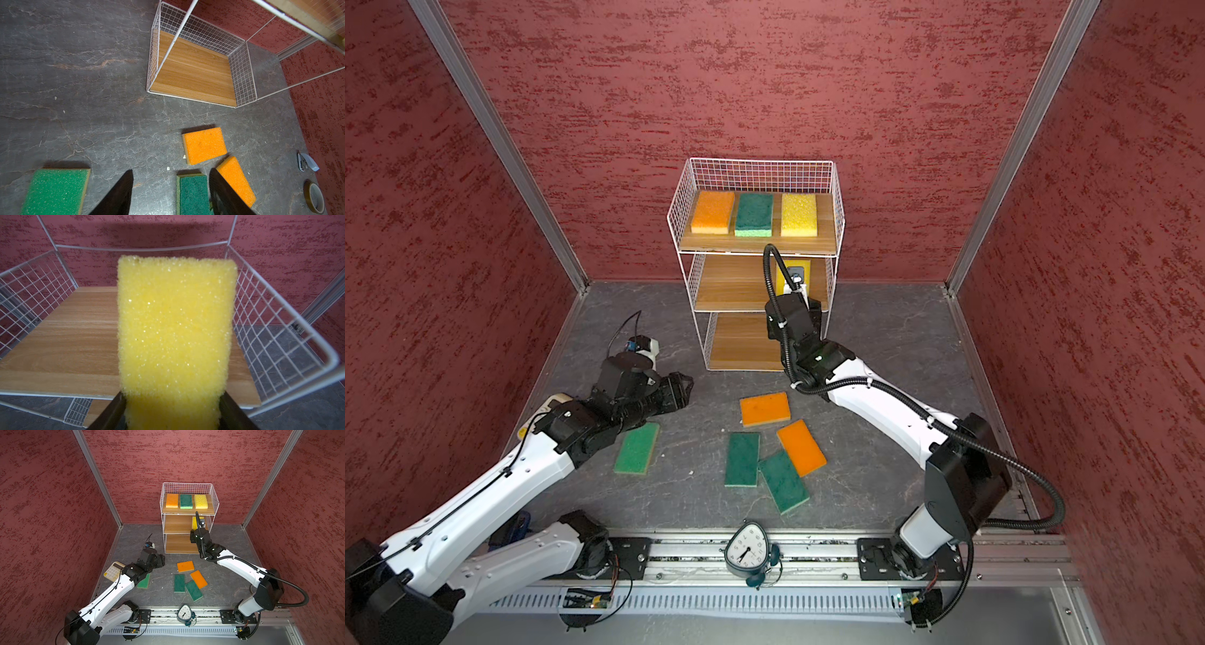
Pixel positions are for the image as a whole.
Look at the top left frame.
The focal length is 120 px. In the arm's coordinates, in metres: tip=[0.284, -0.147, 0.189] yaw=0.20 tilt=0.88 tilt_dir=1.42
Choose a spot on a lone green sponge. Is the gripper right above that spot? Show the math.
Lone green sponge: at (56, 190)
Going straight down, the gripper lands at: (136, 162)
Error right in the image: about -0.118 m
Error up in the image: about -0.031 m
Image right, in the arm's axes = (cos(yaw), sin(yaw)) = (cos(0.20), sin(0.20)) = (0.980, 0.199)
Image up, in the arm's axes = (-sin(yaw), cos(yaw)) = (-0.199, 0.980)
Move = error right * image right + error up * image up = -0.118 * (0.980, 0.199) + (-0.031) * (-0.199, 0.980) = (-0.109, -0.054) m
New position = tip + move = (0.284, -0.147) + (-0.109, -0.054) = (0.175, -0.201) m
Length of the move = sqrt((-0.109)^2 + (-0.054)^2) = 0.122 m
Lined up (within 0.02 m)? 0.122 >= 0.02, so no
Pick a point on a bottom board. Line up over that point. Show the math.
Bottom board: at (192, 74)
Going straight down, the gripper lands at: (136, 162)
Error right in the image: about 0.140 m
Error up in the image: about 0.223 m
Image right, in the arm's axes = (cos(yaw), sin(yaw)) = (cos(0.20), sin(0.20)) = (0.980, 0.199)
Image up, in the arm's axes = (-sin(yaw), cos(yaw)) = (-0.199, 0.980)
Move = error right * image right + error up * image up = 0.140 * (0.980, 0.199) + 0.223 * (-0.199, 0.980) = (0.093, 0.246) m
New position = tip + move = (0.284, -0.147) + (0.093, 0.246) = (0.377, 0.099) m
Length of the move = sqrt(0.093^2 + 0.246^2) = 0.263 m
Lined up already (within 0.02 m)? 0.263 >= 0.02, so no
